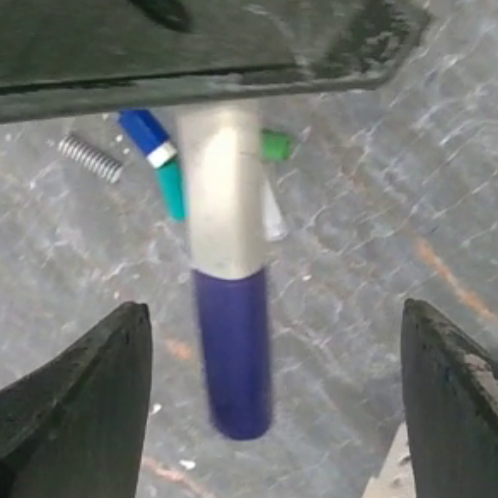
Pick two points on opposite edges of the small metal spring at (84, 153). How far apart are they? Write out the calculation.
True size ≈ 3.6 cm
Edges: (62, 140), (119, 175)
Size in pixels = √((119 − 62)² + (175 − 140)²) = 67 px
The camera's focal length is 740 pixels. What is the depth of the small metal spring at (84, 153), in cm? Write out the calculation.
Depth = focal length × true size / size in pixels = 740 × 3.6 / 67 = 39.8 cm
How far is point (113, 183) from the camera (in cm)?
39.6
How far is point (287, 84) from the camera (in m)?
0.107
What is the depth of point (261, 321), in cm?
12.3
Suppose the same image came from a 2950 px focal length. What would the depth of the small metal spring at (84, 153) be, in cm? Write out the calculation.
Depth = focal length × true size / size in pixels = 2950 × 3.6 / 67 = 158.5 cm
